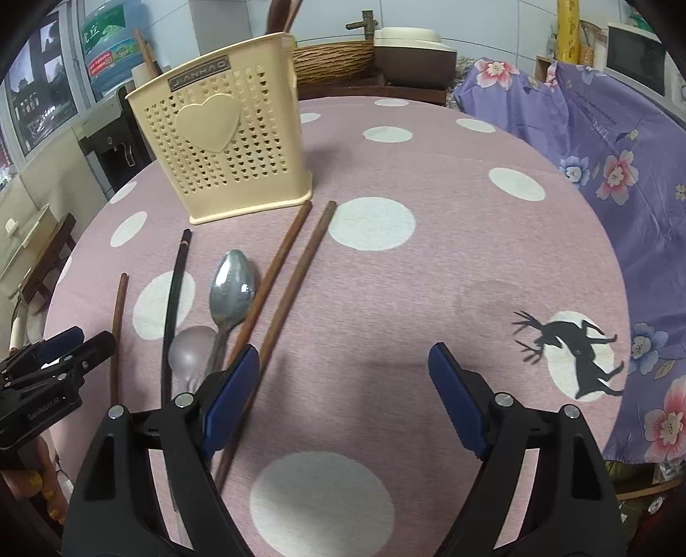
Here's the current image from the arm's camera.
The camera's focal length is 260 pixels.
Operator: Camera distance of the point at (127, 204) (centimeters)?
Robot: 32.1 cm.
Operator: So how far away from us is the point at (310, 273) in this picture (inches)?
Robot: 7.2 in.
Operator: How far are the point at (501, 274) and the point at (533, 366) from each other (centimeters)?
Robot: 7.2 cm.
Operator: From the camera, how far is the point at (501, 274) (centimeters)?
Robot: 16.6 cm.
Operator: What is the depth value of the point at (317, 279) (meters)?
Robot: 0.180 m.
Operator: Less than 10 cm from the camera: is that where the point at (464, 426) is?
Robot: Yes.
